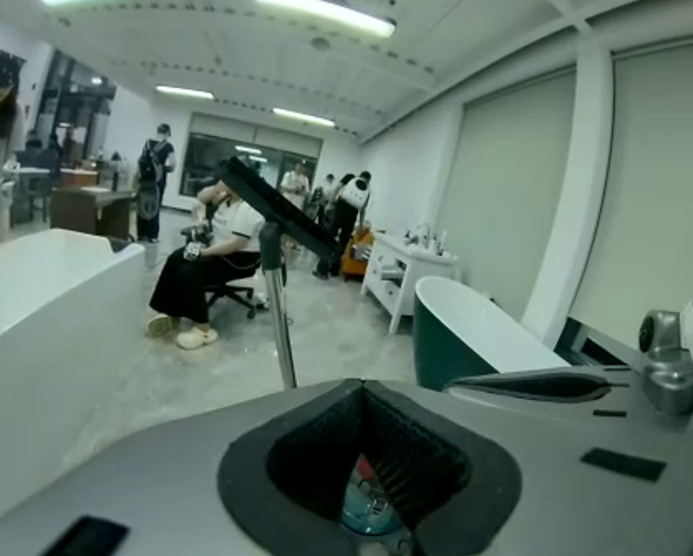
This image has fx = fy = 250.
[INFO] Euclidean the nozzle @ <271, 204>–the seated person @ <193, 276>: 130 centimeters.
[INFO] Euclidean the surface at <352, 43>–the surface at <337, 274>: 301 centimeters.
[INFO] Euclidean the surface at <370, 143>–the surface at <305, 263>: 305 centimeters.
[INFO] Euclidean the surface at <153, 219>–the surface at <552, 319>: 432 centimeters.
